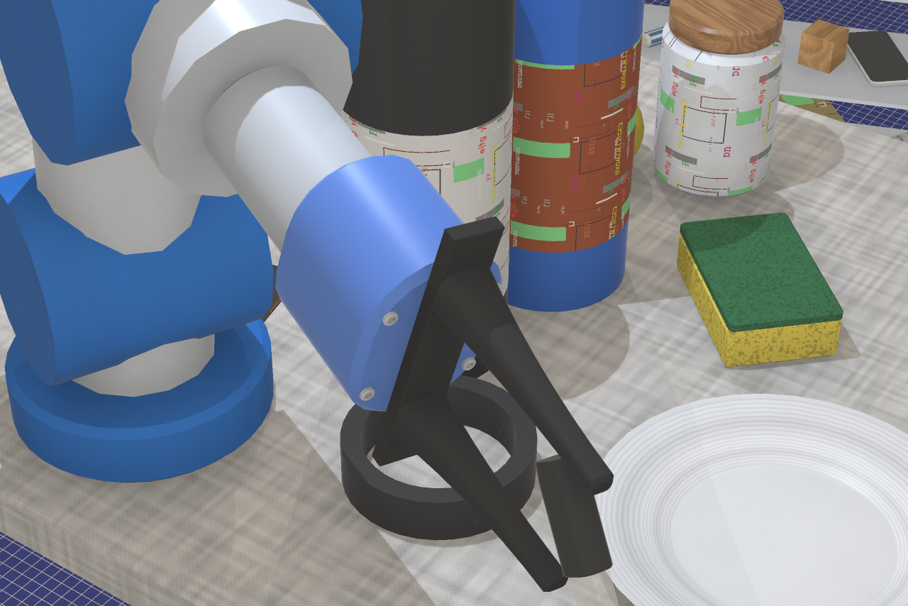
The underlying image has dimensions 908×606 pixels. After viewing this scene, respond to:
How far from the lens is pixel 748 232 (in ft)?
3.40

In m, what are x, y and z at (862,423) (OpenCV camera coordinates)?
(0.204, 0.060, 0.927)

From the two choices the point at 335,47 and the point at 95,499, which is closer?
the point at 335,47

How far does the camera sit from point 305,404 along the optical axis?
0.96 metres

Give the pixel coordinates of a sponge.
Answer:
[758, 289]

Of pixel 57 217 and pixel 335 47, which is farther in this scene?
pixel 57 217

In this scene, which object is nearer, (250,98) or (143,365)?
(250,98)

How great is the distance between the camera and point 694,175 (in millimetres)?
1103

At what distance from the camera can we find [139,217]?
84.3 centimetres

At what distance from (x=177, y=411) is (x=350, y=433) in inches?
3.33

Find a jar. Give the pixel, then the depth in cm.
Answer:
(718, 95), 106.7 cm

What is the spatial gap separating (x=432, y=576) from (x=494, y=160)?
0.20m

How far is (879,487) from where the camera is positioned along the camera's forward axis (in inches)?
35.47

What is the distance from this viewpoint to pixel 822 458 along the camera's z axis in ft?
3.01

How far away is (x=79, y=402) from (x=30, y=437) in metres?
0.03

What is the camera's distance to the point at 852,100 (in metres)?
2.51

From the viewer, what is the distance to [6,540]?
2050 mm

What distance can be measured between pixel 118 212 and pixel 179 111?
8.57 inches

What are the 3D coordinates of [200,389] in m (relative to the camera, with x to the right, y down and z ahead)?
(-0.125, 0.043, 0.915)
